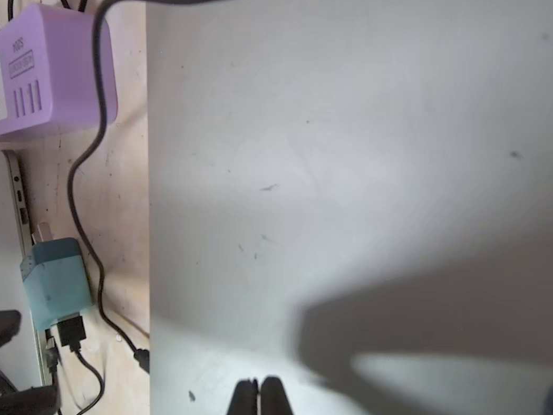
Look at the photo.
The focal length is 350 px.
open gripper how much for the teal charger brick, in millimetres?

38 mm

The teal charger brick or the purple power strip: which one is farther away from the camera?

the teal charger brick

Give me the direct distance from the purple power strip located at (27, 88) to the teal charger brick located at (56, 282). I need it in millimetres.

106 mm

